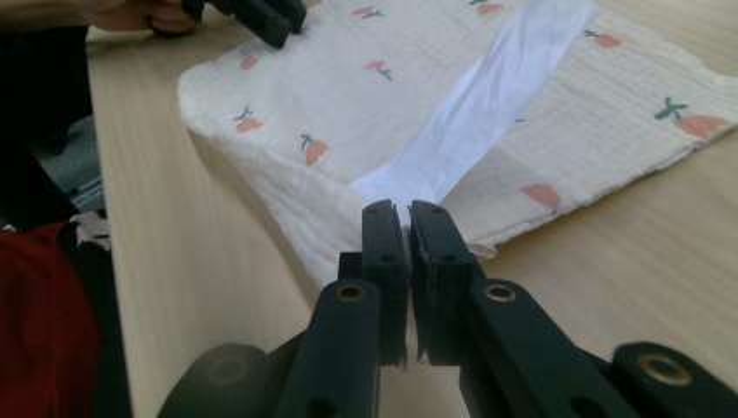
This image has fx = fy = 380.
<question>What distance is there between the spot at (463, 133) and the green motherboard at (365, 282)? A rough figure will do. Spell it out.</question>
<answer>Not in this picture.</answer>
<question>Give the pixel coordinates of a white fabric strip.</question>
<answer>(488, 105)</answer>
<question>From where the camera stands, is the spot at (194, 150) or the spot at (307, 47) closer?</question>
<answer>The spot at (194, 150).</answer>
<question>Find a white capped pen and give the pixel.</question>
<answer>Can't see any white capped pen.</answer>
